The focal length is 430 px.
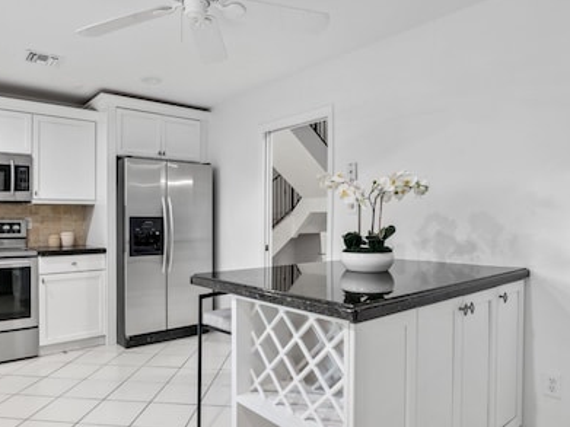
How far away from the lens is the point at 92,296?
3888 mm

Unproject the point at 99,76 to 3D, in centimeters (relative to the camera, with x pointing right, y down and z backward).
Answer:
(-160, -118, -366)

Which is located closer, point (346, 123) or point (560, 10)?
point (560, 10)

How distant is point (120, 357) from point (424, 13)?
11.4ft

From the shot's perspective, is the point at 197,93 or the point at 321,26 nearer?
the point at 321,26

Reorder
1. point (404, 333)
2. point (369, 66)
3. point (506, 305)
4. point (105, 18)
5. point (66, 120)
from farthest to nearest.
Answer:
point (66, 120) > point (369, 66) > point (105, 18) > point (506, 305) > point (404, 333)

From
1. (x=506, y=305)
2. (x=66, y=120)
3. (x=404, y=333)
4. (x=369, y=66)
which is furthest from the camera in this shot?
(x=66, y=120)

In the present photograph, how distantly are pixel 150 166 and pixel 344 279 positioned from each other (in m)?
2.71

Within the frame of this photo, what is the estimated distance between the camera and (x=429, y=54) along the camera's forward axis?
2828 mm

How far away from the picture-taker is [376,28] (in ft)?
9.53

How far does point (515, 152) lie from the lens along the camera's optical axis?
8.00ft

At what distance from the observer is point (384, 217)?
3023 mm

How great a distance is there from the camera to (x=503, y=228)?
246cm

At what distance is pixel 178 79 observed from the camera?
3797mm

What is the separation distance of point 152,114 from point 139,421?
2.92m

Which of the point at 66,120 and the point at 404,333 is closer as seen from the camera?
the point at 404,333

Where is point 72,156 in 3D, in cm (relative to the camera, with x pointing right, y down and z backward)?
(-201, -53, -397)

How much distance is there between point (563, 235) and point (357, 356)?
1.53 m

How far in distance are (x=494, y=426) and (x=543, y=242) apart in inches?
37.4

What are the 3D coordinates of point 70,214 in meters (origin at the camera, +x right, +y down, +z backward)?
(-2.22, 0.02, -4.34)

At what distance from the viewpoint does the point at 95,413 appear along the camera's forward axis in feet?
8.39

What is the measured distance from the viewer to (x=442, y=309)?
1.70 meters

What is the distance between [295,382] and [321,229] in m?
4.12
